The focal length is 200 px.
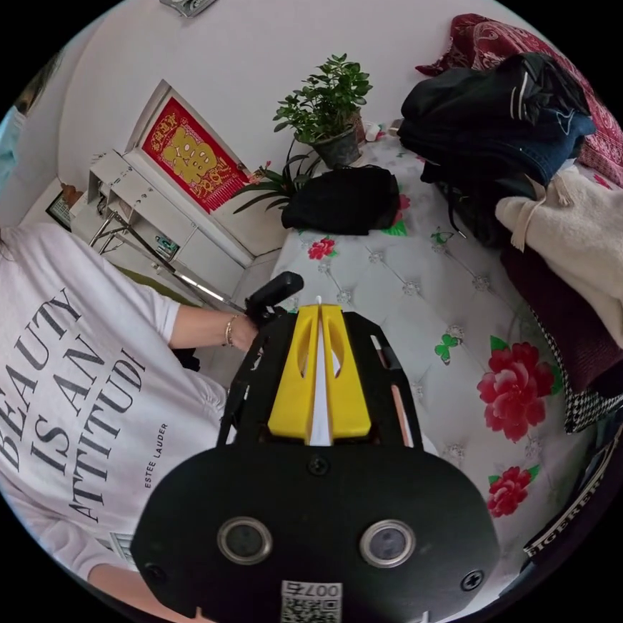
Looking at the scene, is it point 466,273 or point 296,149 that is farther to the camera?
point 296,149

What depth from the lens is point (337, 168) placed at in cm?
59.6

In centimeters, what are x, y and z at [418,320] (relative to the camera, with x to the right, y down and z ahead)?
(16.4, 1.4, 28.2)

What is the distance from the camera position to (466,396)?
0.200m

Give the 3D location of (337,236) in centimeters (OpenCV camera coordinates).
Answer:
(6.3, -18.2, 46.2)

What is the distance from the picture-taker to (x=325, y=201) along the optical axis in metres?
0.455

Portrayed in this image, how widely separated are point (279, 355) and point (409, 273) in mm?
317

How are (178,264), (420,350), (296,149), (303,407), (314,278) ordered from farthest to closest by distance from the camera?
1. (178,264)
2. (296,149)
3. (314,278)
4. (420,350)
5. (303,407)

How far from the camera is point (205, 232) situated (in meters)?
1.628

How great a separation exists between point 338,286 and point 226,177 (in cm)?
142.6

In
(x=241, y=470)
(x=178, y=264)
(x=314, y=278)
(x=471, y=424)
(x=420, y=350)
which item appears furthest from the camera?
(x=178, y=264)

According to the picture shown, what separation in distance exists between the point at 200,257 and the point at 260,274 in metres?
0.605

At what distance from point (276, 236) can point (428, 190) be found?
61.01 inches

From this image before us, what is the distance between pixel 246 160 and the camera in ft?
3.147

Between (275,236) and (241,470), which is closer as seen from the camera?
(241,470)

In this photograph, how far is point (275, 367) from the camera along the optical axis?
0.079 m

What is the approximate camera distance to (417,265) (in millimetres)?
324

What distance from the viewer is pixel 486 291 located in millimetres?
241

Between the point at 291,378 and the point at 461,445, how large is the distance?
26.2 cm

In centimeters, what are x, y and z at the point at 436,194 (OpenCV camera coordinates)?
(29.4, -27.4, 37.0)

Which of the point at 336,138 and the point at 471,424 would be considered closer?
the point at 471,424

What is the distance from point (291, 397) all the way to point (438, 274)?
33.2 centimetres

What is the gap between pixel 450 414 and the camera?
0.201 metres
